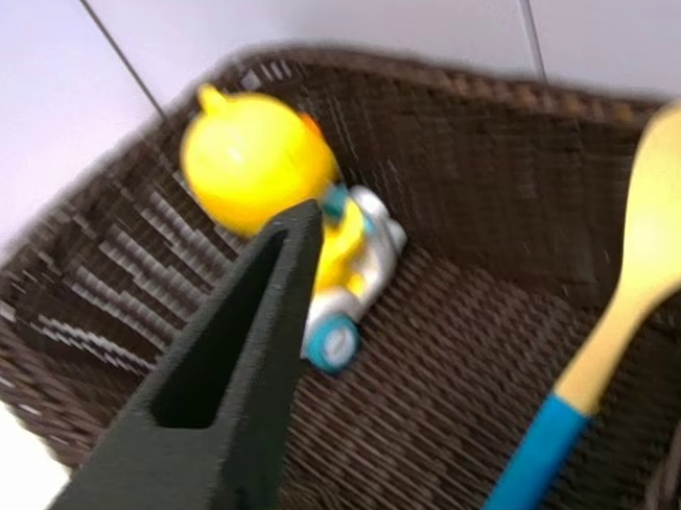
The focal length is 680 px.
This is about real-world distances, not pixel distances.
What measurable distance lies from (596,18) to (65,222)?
0.243m

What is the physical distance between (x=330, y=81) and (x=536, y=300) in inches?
5.66

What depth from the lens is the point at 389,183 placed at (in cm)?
34.9

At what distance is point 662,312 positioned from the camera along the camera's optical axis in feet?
0.853

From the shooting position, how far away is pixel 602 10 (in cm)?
21.2

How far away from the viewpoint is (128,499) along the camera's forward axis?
6.8 centimetres

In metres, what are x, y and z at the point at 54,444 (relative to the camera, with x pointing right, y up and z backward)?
(-0.086, -0.059, -0.227)

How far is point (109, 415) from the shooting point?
0.241 meters

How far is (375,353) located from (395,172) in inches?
3.53

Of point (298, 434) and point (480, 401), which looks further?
point (298, 434)

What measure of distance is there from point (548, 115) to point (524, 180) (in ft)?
0.132

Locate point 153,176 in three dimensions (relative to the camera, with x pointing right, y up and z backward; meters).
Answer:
(-0.088, 0.038, -0.348)

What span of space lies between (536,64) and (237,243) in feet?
0.627

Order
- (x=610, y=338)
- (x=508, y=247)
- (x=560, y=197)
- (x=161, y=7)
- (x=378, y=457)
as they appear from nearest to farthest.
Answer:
(x=610, y=338) < (x=560, y=197) < (x=378, y=457) < (x=508, y=247) < (x=161, y=7)

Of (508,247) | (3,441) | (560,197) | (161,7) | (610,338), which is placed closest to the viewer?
(610,338)

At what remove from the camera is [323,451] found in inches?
11.75

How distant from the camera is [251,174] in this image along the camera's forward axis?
0.268m

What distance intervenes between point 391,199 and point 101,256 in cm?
14.1

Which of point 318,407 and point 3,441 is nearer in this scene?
point 318,407

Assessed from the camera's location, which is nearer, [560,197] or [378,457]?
[560,197]

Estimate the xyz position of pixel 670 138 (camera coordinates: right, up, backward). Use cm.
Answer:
(10.3, 3.7, -19.9)

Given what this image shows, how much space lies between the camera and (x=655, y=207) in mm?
204

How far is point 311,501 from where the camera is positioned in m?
0.274
